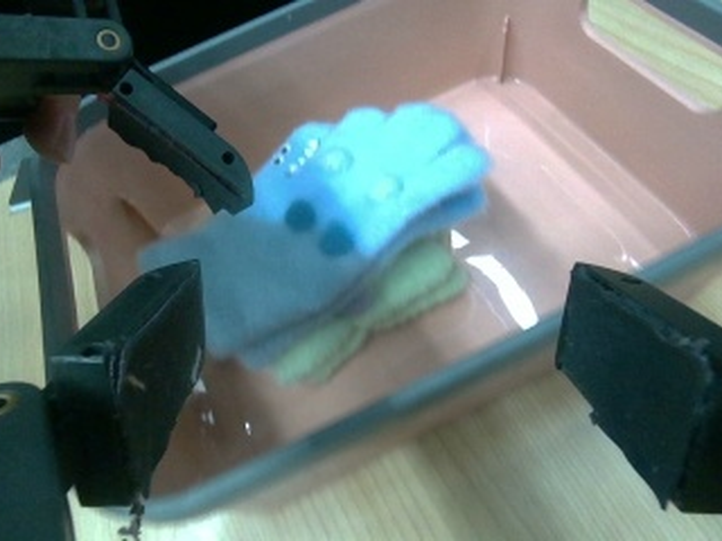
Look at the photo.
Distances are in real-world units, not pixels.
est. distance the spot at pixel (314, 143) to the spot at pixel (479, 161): 7.0 cm.
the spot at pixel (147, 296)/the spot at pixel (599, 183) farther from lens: The spot at pixel (599, 183).
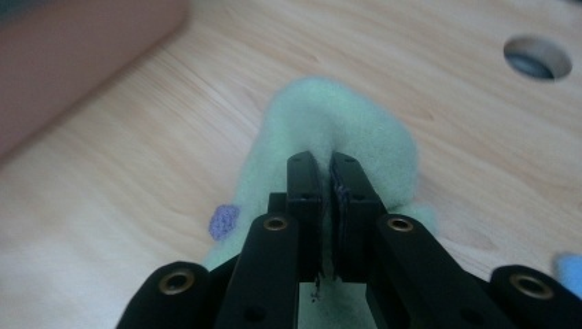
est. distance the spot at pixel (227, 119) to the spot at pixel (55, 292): 14.2 cm.
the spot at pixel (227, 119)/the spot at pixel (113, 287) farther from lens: The spot at pixel (227, 119).
